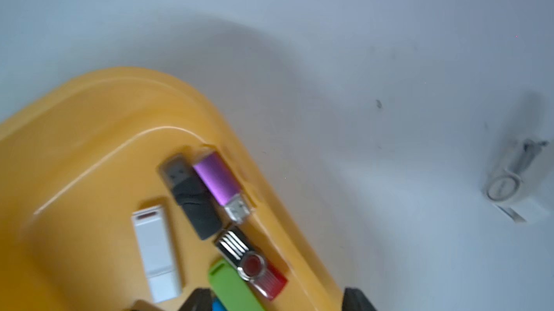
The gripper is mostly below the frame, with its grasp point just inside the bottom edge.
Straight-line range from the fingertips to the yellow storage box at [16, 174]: 0.157 m.
